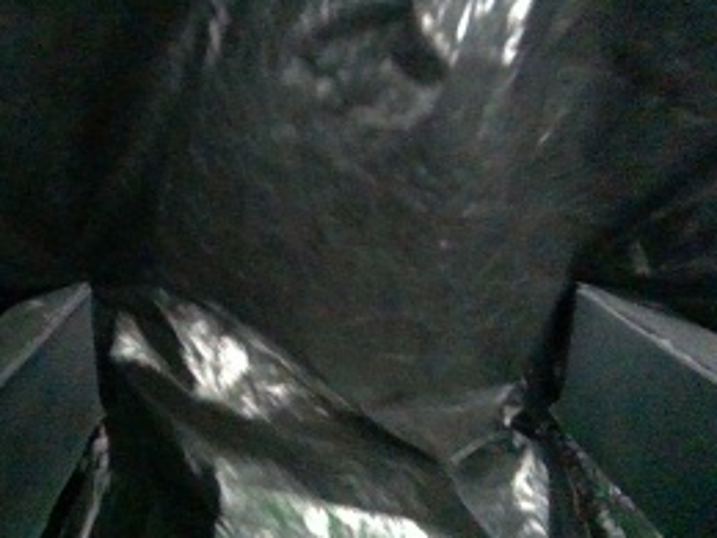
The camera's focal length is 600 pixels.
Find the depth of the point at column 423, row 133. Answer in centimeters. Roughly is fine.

approximately 9 cm

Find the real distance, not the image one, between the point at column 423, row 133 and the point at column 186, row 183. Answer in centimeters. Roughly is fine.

approximately 4 cm

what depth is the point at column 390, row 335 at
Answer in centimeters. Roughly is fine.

approximately 10 cm

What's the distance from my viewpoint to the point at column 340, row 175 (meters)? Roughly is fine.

approximately 0.09 m

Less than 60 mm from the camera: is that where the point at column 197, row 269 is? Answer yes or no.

no

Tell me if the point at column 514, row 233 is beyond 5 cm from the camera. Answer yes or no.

yes

